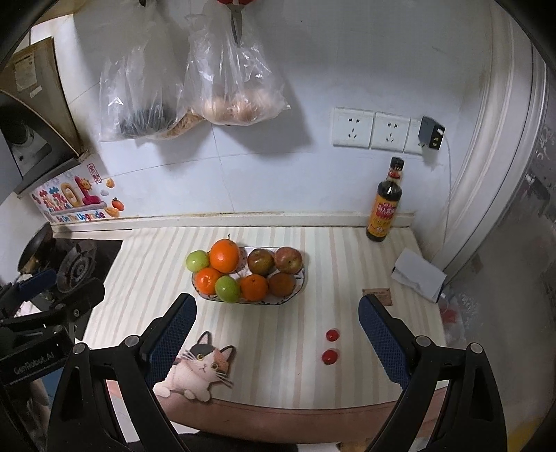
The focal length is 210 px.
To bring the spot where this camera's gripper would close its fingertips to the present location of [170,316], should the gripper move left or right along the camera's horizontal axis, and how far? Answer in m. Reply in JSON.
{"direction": "left", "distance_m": 0.049}

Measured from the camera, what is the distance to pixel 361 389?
12.54 inches

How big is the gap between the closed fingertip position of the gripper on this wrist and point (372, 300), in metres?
0.06

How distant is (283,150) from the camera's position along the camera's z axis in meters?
0.45

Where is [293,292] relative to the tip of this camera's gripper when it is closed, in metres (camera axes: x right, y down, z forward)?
(0.037, 0.084, 0.327)

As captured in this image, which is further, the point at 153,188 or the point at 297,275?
the point at 153,188

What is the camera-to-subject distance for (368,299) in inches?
3.91

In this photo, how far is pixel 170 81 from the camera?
0.900ft

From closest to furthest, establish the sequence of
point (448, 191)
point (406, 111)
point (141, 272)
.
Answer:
1. point (406, 111)
2. point (448, 191)
3. point (141, 272)

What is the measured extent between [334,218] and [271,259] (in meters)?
0.23

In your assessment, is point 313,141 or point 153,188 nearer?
point 313,141

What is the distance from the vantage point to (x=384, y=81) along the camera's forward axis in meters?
0.30

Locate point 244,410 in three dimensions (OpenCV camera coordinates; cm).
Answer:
(-6.0, 33.4, 31.0)

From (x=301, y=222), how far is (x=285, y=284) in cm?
22.1

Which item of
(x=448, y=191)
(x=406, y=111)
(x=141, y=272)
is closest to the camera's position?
(x=406, y=111)

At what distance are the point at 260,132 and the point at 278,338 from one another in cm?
43.6

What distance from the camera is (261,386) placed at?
0.34 m

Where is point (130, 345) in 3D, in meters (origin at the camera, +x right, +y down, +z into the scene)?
(-0.058, 0.043, 0.063)

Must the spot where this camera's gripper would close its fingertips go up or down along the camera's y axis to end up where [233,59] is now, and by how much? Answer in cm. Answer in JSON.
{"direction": "up", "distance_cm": 30.1}

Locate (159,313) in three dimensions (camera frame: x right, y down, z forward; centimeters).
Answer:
(-29.2, 19.3, 45.9)

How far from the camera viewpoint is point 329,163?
18.45 inches

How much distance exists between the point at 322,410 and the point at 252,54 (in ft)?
2.02

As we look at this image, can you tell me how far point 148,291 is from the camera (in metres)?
0.50

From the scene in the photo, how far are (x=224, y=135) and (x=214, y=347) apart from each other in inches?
18.14

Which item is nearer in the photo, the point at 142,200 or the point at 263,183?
the point at 263,183

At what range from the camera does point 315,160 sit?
46.6 centimetres

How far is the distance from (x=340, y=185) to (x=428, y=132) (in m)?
0.26
